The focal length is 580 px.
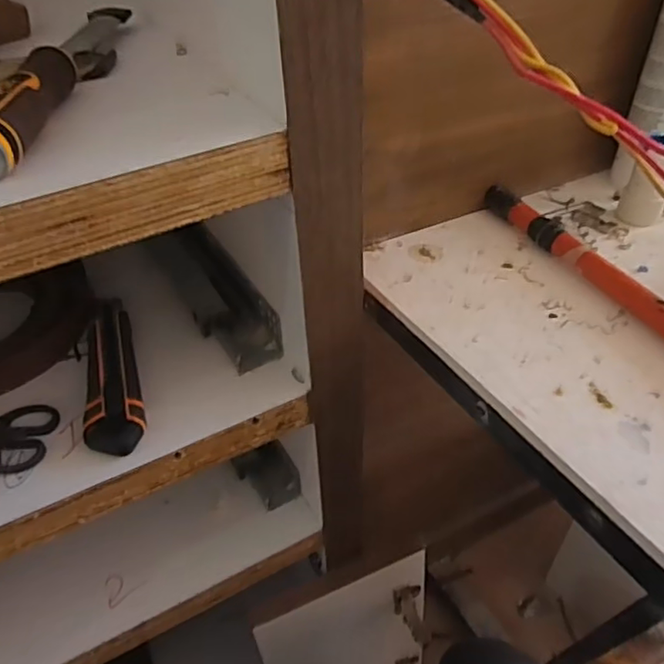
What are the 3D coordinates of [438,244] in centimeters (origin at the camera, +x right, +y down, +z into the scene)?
(9.4, -7.5, 53.0)

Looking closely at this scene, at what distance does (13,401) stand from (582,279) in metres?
0.479

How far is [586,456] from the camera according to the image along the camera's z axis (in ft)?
1.127

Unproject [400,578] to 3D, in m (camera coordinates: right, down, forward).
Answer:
(0.087, 0.321, 0.732)

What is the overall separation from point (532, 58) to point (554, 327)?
0.662 feet

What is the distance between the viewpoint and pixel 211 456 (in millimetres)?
459

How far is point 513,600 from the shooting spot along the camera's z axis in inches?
41.01

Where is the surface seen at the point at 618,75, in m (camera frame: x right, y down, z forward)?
(0.259, -0.229, 0.556)

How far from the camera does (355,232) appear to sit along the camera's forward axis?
407 mm

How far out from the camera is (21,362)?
0.530 meters

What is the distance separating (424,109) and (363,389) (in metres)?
0.233

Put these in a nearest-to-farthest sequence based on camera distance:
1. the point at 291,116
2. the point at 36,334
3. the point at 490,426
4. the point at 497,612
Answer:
1. the point at 291,116
2. the point at 490,426
3. the point at 36,334
4. the point at 497,612

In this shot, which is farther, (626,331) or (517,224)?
(517,224)

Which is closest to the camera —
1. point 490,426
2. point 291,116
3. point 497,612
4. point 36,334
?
point 291,116

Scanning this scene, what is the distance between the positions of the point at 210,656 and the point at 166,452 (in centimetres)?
65.0

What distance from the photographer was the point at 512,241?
20.90 inches

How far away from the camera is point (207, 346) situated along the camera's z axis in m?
0.522

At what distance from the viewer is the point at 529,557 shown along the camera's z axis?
1.057 meters

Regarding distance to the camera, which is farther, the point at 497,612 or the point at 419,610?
the point at 497,612

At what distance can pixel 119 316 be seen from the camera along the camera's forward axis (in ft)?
1.762

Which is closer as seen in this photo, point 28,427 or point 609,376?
point 609,376

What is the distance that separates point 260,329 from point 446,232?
0.194 metres

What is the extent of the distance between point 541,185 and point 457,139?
127 millimetres
